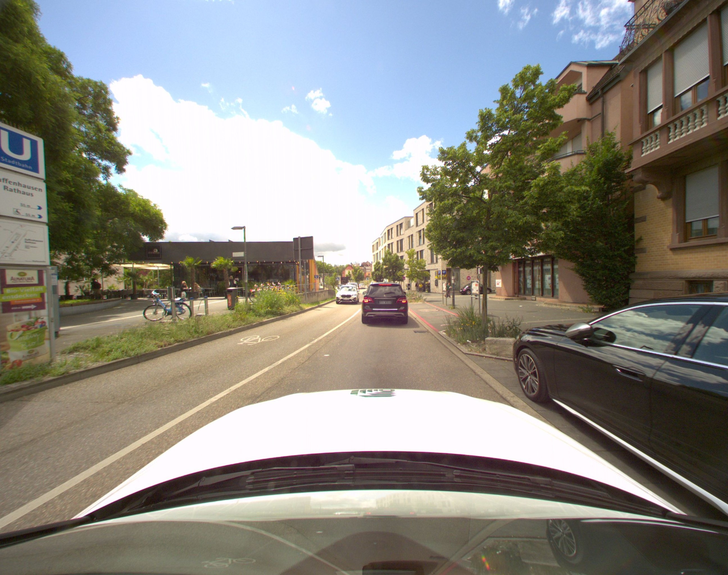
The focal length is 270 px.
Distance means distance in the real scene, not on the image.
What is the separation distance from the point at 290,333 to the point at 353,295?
1407 centimetres

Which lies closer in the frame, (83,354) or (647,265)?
(83,354)

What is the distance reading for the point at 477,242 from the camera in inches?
273

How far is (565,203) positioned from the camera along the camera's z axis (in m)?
5.50

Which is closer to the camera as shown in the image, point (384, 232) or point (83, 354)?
point (83, 354)

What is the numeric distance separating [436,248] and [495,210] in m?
1.78

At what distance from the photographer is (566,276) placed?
15125 mm

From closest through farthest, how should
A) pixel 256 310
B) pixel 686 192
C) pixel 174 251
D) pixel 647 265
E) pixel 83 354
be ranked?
pixel 83 354 → pixel 686 192 → pixel 647 265 → pixel 256 310 → pixel 174 251

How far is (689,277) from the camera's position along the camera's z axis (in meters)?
8.02

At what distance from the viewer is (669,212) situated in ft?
28.2

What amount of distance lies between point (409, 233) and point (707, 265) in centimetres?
4537

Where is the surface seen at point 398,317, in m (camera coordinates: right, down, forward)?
(1.21, 1.28, 11.19)

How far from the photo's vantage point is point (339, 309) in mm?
17856

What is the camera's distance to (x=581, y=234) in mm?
10723

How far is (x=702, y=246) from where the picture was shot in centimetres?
774

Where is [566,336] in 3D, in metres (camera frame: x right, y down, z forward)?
(2.03, 0.51, 2.81)

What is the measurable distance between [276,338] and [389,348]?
353cm

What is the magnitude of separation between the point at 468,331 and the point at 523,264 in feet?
50.8

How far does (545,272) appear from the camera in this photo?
17625 mm

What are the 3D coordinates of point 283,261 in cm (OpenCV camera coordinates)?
(-818, -230, 2595)

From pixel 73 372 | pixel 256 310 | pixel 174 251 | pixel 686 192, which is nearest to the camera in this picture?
pixel 73 372

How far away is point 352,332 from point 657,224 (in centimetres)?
1078

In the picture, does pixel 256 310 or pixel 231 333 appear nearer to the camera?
pixel 231 333
